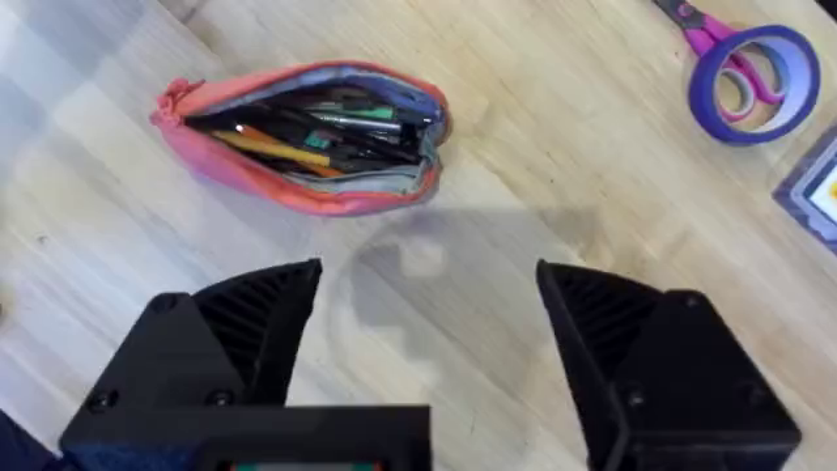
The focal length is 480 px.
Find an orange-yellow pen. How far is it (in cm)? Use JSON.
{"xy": [272, 148], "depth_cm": 37.6}
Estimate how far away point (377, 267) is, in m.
0.429
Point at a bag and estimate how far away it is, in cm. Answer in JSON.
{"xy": [307, 131], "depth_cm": 38.9}
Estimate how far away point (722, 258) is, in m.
0.439
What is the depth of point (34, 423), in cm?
42.4
